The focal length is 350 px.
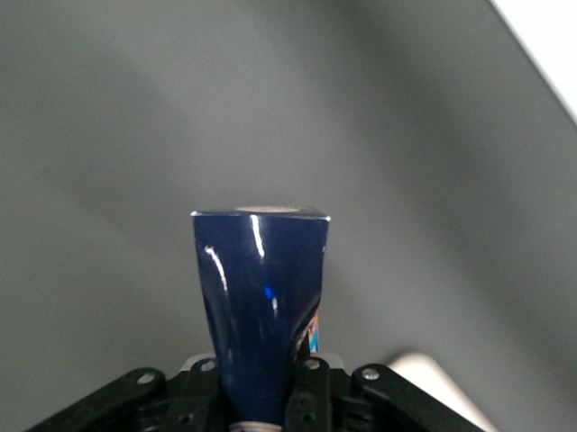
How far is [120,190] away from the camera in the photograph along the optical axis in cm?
37.6

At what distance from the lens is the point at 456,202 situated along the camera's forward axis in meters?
0.418

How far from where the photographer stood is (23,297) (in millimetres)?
406

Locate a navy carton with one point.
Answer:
[261,307]

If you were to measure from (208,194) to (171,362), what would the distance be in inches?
8.23

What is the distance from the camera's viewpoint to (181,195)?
382mm

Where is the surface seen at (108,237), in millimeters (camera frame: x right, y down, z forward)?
(-202, 18, 385)

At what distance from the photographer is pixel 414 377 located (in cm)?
45.0

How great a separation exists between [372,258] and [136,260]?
10.76 inches

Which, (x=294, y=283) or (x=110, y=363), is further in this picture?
(x=110, y=363)

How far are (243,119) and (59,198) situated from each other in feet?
0.710

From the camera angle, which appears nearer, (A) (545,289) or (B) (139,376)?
(B) (139,376)

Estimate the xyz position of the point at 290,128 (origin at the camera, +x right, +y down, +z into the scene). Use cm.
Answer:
(0.0, -10.1, 38.3)

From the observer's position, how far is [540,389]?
1.501 ft

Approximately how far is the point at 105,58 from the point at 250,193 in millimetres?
202

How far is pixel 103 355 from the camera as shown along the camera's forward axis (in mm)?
417

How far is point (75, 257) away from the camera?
39.0 cm
